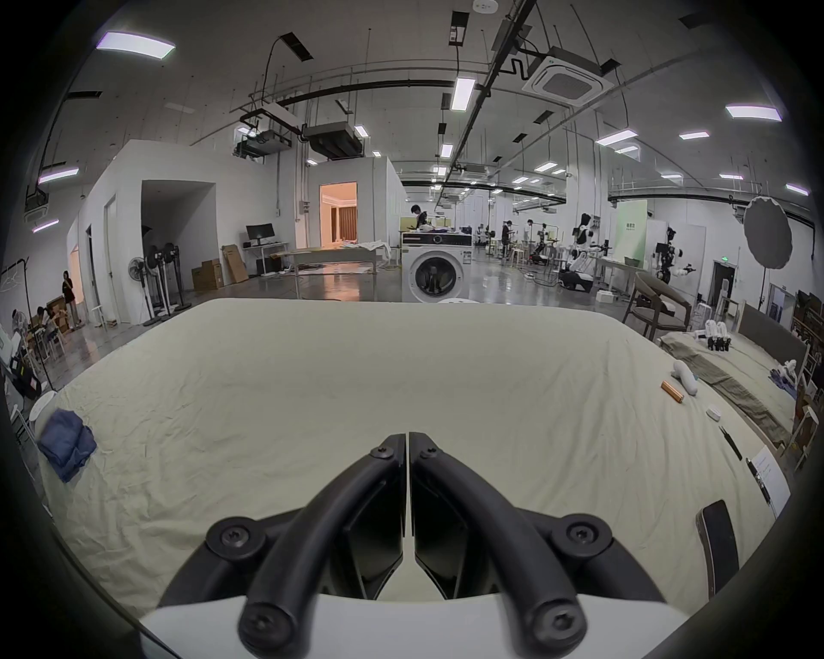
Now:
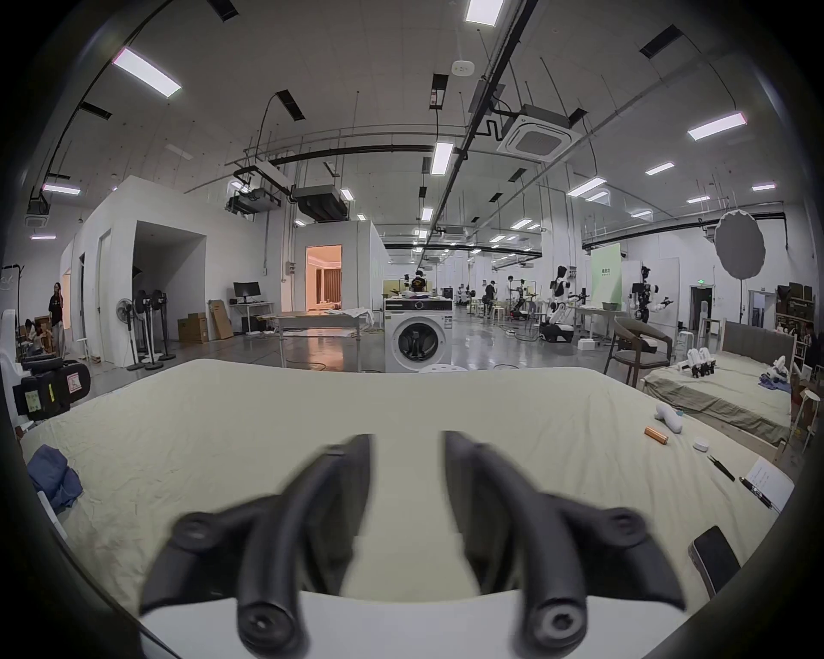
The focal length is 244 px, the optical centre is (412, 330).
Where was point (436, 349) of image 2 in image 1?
[453, 284]
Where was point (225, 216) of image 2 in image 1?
[234, 161]
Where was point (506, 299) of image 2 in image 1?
[526, 242]
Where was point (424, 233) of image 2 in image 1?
[443, 170]
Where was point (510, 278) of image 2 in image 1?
[530, 222]
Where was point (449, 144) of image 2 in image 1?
[471, 80]
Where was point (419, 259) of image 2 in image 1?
[438, 197]
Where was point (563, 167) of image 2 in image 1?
[592, 114]
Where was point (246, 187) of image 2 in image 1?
[254, 131]
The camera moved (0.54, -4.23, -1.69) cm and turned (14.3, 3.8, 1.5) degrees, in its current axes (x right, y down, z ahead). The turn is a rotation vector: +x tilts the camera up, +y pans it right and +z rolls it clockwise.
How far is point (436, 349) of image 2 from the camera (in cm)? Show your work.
In image 1: (453, 284)
Lens distortion: small
With the camera's turn undone = (453, 284) rotated by (-14.3, -3.8, -1.5) degrees = (436, 345)
Parallax in y = 345 - 349 = -4 px, too small to triangulate
Estimated depth ≈ 215.2 cm
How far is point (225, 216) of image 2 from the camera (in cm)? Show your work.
In image 1: (234, 161)
Lens distortion: too large to triangulate
Estimated depth ≈ 433.2 cm
